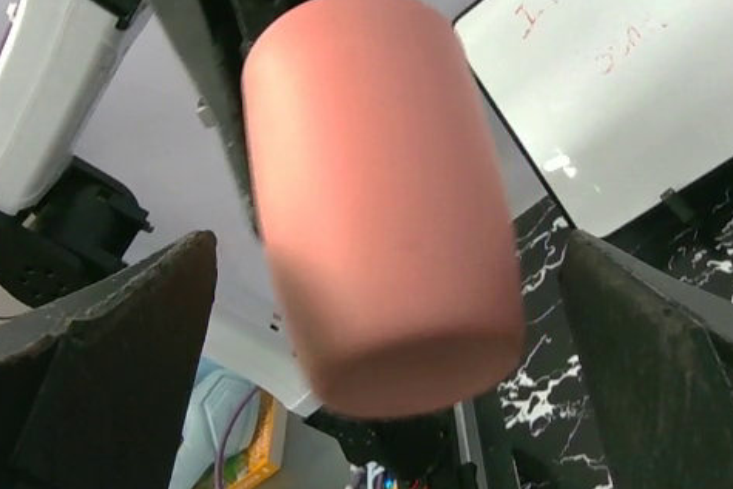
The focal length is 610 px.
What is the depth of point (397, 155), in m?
0.144
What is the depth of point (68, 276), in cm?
40.3
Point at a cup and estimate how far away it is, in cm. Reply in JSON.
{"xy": [377, 195], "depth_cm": 13.9}
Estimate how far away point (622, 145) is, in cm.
55.9
